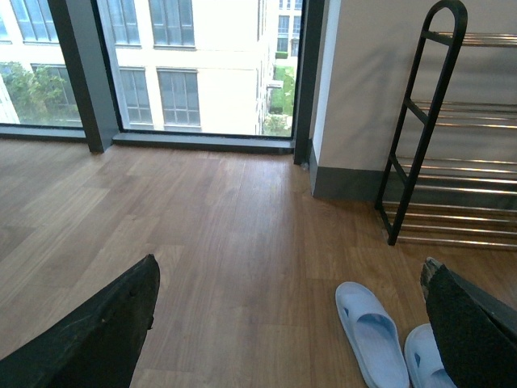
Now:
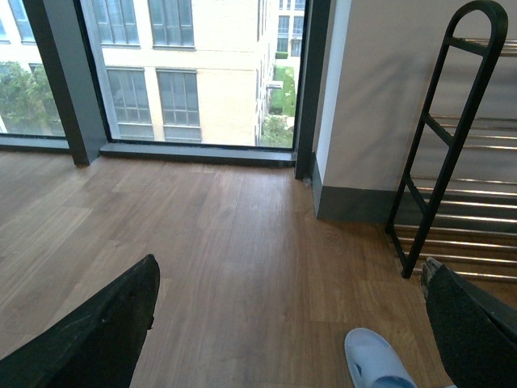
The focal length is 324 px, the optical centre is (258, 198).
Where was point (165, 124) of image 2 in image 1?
[165, 124]
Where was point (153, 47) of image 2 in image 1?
[154, 47]
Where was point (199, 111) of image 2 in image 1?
[199, 110]
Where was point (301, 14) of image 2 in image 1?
[300, 13]
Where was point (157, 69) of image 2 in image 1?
[157, 68]
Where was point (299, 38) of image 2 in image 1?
[298, 37]
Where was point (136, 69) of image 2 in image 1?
[137, 69]
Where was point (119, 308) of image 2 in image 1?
on the gripper
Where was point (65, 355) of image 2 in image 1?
on the gripper
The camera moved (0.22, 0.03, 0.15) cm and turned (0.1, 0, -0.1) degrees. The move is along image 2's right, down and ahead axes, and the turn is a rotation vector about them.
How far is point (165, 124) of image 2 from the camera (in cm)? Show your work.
Match in image 1: (165, 124)
Lens distortion: small
With the camera's turn undone = (165, 124) rotated by (-0.1, 0, 0.1) degrees = (165, 124)
Parallax in x = 165 − 165 = 0 px, too small to triangulate
Estimated depth ≈ 142.4 cm
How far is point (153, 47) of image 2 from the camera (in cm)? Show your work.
Match in image 1: (154, 47)
Lens distortion: small
With the camera's turn undone = (154, 47) rotated by (-0.1, 0, 0.1) degrees = (154, 48)
Parallax in x = 154 − 153 = 1 px, too small to triangulate
Estimated depth ≈ 125.8 cm
